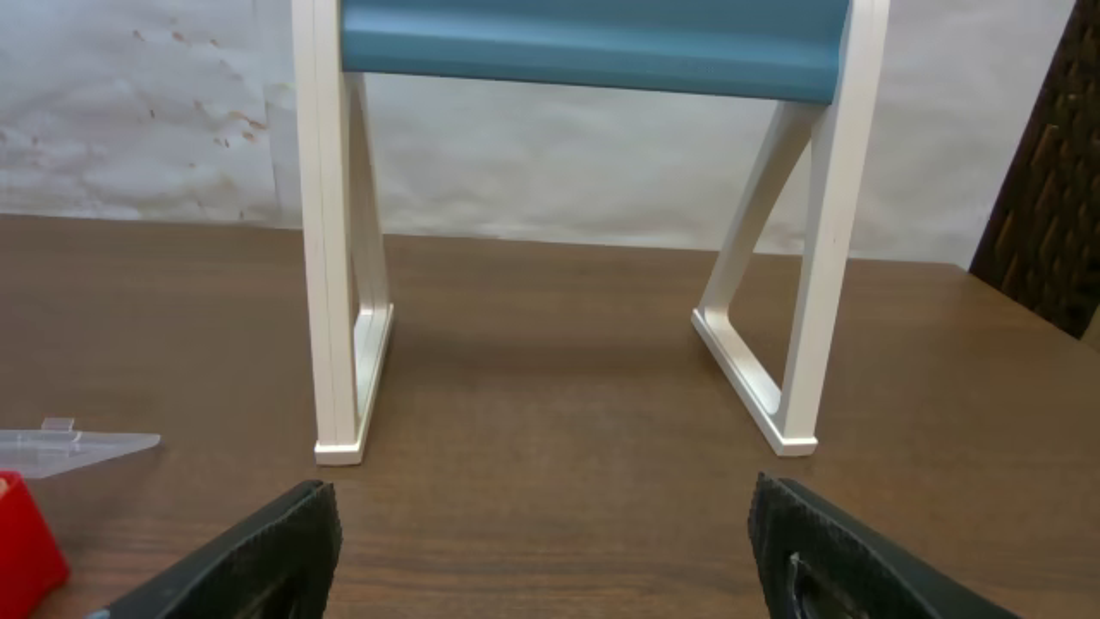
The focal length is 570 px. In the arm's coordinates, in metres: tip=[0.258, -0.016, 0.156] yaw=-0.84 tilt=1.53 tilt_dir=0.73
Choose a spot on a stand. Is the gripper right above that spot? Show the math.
Stand: pixel (585, 43)
Spot straight below the gripper: below the picture
Error right in the picture ≈ 0.009 m
Error up in the picture ≈ 0.248 m
Picture right, in the arm's axes = (cos(yaw), sin(yaw)) = (cos(-0.84), sin(-0.84)) = (0.667, -0.745)
Picture up, in the arm's axes = (-sin(yaw), cos(yaw)) = (0.745, 0.667)
Move = error right * picture right + error up * picture up = 0.009 * (0.667, -0.745) + 0.248 * (0.745, 0.667) = (0.191, 0.159) m
Target = tip + move = (0.258, -0.016) + (0.191, 0.159) = (0.449, 0.143) m
Length of the move = sqrt(0.191^2 + 0.159^2) = 0.249 m
Lined up (within 0.02 m)? 0.249 >= 0.02, so no
